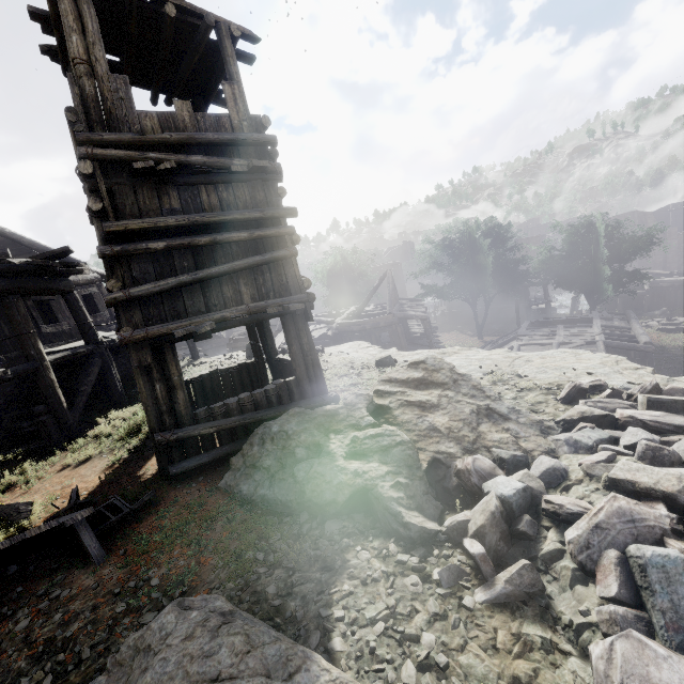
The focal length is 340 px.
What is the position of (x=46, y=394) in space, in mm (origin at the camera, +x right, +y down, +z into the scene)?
(-8215, 1471, 9508)

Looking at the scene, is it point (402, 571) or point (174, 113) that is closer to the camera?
point (402, 571)

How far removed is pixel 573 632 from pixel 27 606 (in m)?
6.15

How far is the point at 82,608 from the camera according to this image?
4.11 m

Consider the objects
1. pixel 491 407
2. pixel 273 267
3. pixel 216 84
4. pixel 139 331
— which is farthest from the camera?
pixel 216 84

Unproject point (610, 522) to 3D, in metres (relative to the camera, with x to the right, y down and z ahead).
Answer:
(2.52, 1.69, 3.21)

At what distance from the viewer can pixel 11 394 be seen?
10.7m

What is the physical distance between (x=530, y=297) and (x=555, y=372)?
41.6 meters

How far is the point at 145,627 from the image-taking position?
3010mm

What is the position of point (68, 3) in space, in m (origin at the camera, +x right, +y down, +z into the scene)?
(-4.46, -5.52, 5.58)

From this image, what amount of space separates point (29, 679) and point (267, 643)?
9.55 feet

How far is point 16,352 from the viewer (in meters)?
11.1

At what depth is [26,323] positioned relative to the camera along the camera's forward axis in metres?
9.29

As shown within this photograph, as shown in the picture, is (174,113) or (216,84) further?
(216,84)

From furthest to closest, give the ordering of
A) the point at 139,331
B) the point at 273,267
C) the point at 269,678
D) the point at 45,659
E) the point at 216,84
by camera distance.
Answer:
1. the point at 216,84
2. the point at 273,267
3. the point at 139,331
4. the point at 45,659
5. the point at 269,678

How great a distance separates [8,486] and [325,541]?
7.86m

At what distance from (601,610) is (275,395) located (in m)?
6.03

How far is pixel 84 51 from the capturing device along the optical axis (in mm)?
5734

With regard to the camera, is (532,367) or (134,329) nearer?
(134,329)

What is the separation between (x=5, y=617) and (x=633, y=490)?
7.43 meters

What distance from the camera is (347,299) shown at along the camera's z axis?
1732 inches

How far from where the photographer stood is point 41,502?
21.1ft

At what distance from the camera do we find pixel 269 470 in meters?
5.71
